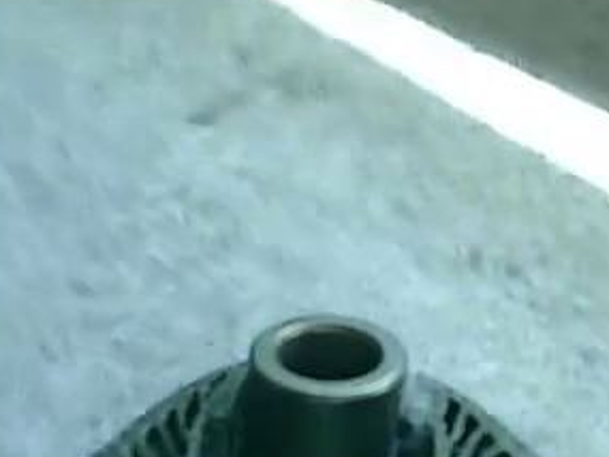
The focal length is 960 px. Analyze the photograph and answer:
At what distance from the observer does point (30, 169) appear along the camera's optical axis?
0.34 metres

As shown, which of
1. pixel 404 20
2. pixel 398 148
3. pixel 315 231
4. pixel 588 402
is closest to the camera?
pixel 588 402

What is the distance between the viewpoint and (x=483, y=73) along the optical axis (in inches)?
16.04

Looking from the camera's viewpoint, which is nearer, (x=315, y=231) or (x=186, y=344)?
(x=186, y=344)

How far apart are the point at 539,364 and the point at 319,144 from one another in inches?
4.86

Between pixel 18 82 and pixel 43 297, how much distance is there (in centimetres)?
11.7

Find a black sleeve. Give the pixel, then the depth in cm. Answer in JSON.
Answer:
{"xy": [319, 443], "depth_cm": 11.1}

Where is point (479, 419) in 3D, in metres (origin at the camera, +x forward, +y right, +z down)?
(0.113, 0.021, 0.023)

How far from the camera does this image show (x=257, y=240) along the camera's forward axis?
323 mm

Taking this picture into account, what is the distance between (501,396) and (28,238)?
15.8 centimetres

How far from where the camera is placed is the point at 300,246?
1.055 ft

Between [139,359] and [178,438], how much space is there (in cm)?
17.5

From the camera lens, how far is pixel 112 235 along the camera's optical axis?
1.052 ft

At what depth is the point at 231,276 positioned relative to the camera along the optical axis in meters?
0.31

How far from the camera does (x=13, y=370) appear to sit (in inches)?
10.98

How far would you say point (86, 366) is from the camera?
281 millimetres

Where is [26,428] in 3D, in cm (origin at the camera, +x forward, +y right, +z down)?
(26.5, -7.4, 5.3)

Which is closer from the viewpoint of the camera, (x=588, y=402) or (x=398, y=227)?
(x=588, y=402)
